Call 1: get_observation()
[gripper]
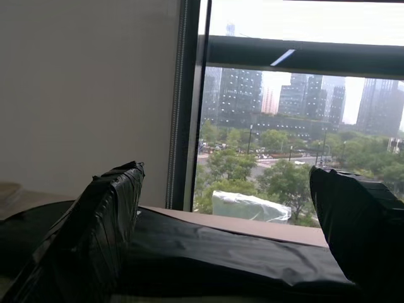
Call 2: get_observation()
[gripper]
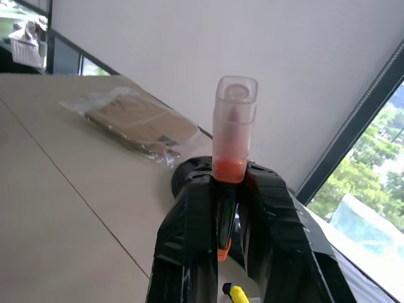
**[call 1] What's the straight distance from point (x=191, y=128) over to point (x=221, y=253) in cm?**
43.4 cm

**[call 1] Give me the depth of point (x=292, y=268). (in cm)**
30.1 cm

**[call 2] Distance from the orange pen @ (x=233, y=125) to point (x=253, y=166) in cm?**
2.0 cm

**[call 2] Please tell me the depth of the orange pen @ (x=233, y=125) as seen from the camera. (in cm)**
7.5 cm

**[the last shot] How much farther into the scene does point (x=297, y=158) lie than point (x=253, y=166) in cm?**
58.5 cm

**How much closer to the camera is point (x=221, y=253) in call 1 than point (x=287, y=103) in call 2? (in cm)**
34.0 cm

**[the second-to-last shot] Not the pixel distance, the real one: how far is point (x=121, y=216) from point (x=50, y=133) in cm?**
81.9 cm

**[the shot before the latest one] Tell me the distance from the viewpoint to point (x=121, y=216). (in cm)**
7.7 cm

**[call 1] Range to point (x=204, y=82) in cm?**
79.7 cm

